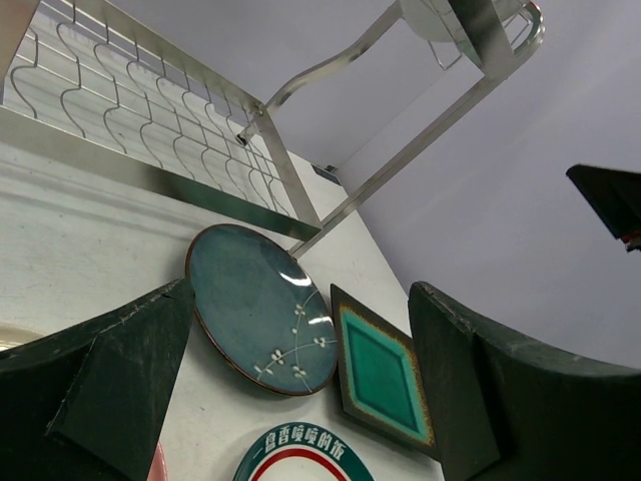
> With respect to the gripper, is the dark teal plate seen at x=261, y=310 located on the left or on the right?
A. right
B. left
B
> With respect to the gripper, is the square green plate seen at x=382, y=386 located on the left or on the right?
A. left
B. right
B
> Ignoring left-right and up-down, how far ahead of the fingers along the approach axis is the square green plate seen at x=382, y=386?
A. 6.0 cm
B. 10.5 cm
B
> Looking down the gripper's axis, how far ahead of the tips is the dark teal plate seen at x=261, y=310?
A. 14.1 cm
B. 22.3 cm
A
